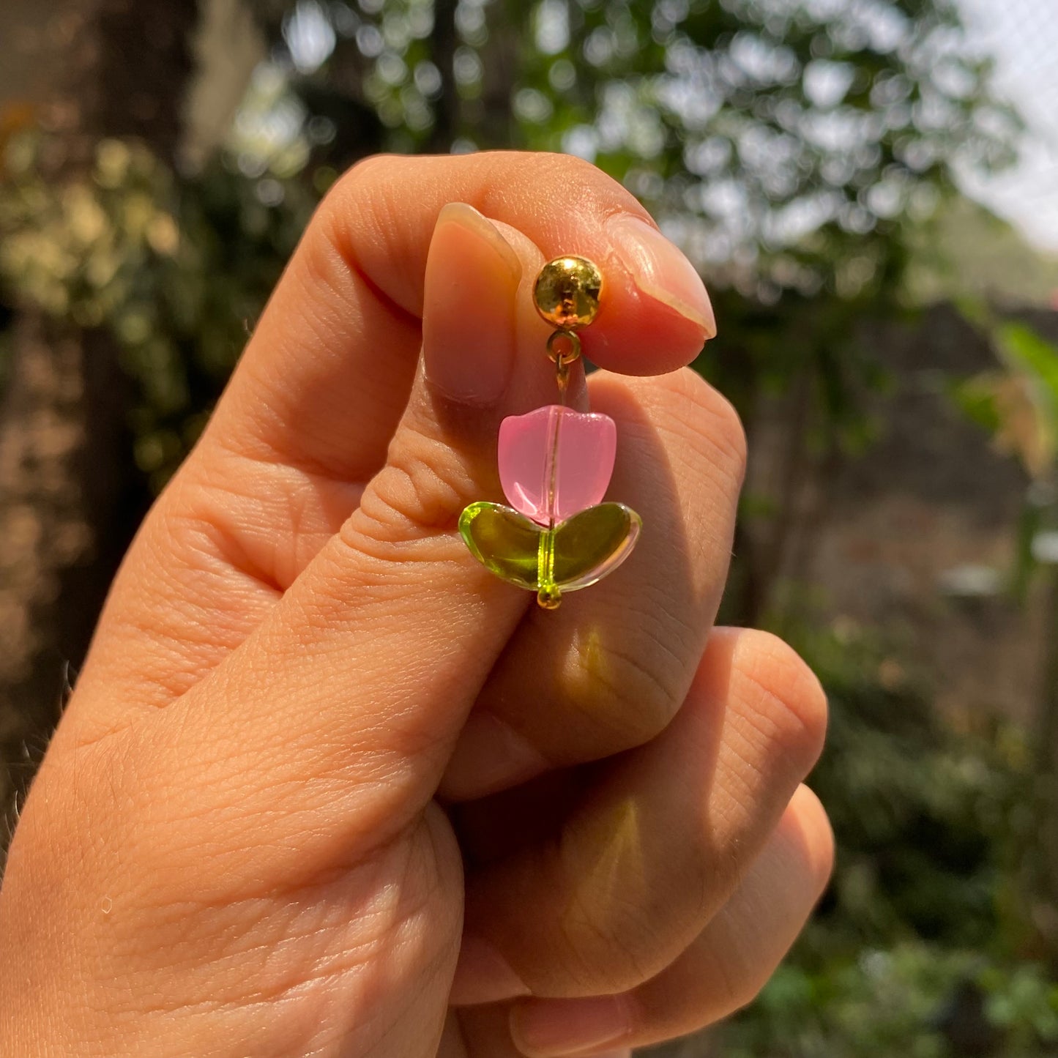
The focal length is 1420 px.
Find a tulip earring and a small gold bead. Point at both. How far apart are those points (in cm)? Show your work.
Tulip earring: at (554, 470), depth ≈ 11.5 cm
Small gold bead: at (568, 292), depth ≈ 11.2 cm
Gap in the image plane ≈ 1.4 cm
Depth gap = 11.5 − 11.2 = 0.3 cm
Total distance = √(gap in the image plane² + depth gap²) = √(1.4² + 0.3²) = 1.4 cm
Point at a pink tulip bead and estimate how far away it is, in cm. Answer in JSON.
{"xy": [556, 460], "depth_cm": 11.5}
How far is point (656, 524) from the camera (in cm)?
12.8
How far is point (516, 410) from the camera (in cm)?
11.8
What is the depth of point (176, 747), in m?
0.117
